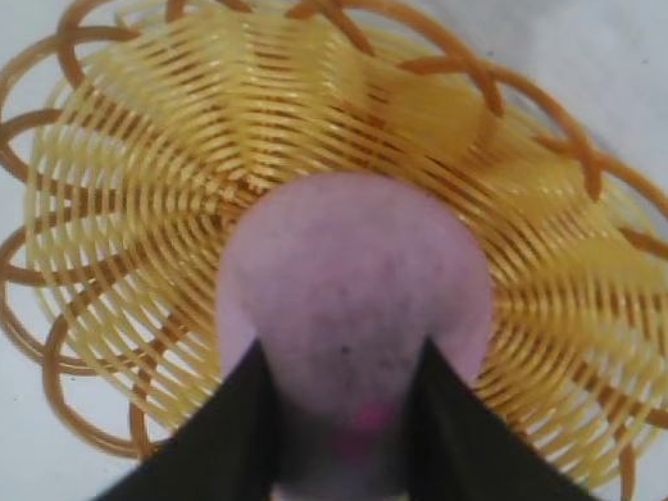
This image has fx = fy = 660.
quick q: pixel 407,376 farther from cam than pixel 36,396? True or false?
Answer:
false
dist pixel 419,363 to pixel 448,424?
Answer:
2.0 cm
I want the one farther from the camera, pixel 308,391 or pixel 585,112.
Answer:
pixel 585,112
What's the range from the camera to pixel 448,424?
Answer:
9.1 cm
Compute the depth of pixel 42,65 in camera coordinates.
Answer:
19.3 cm
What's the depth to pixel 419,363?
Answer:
11.1 cm
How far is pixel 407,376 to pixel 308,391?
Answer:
1.7 cm
